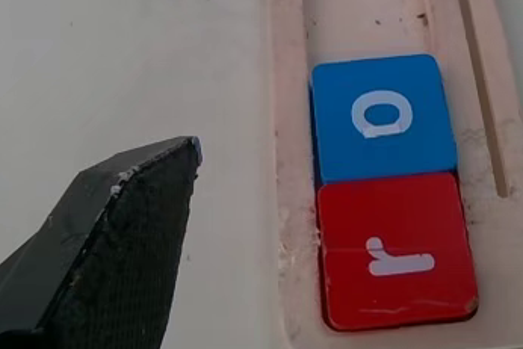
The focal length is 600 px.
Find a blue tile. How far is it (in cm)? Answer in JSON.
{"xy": [383, 126], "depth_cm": 13.7}
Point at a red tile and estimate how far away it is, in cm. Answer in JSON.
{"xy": [396, 256], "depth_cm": 12.4}
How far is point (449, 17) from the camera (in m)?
0.156
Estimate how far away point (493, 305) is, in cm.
12.4
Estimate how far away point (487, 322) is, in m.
0.122
